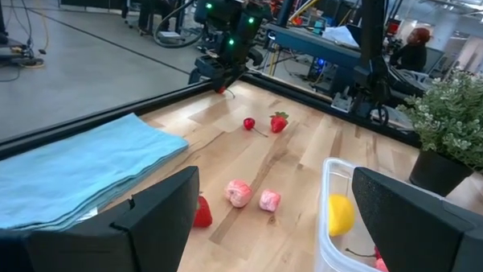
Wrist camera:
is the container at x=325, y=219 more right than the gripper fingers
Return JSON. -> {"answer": true}
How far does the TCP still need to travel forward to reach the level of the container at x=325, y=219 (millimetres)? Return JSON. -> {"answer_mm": 106}
